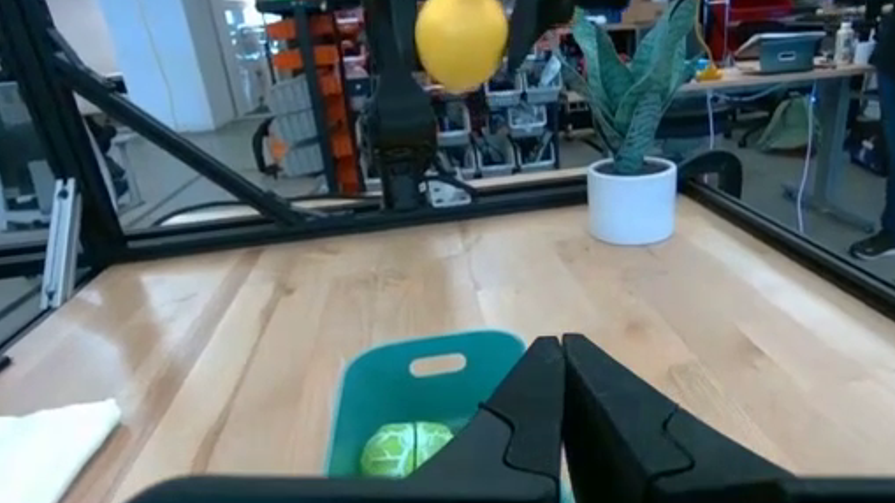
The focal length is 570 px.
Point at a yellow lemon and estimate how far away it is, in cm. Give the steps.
Position in the image: (461, 20)
Opposite edges: (427, 0), (495, 68)
Span in pixels = sqrt((495 - 427)^2 + (68 - 0)^2) = 96 px
Physical span: about 4.2 cm
Depth = focal length * physical span / span in pixels = 570 * 4.2 / 96 = 24.9 cm
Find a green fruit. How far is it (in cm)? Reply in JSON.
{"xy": [403, 444], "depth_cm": 27.8}
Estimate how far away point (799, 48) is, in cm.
208.8
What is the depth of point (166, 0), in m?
3.811
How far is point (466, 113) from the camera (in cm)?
199.7
